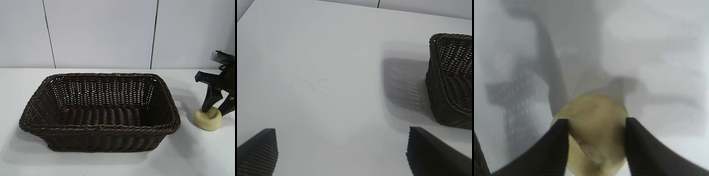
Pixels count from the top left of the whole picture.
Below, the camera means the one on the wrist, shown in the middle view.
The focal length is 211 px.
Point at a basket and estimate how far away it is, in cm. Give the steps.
Location: (452, 82)
Edges: (449, 33), (449, 126)
Size in the image = 126 - 33 = 93 px
Physical size ≈ 19.5 cm
Distance = focal length · physical size / size in the image = 211 · 19.5 / 93 = 44.2 cm
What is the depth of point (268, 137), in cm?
10.7
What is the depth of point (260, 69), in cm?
45.6
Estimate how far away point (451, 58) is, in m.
0.473
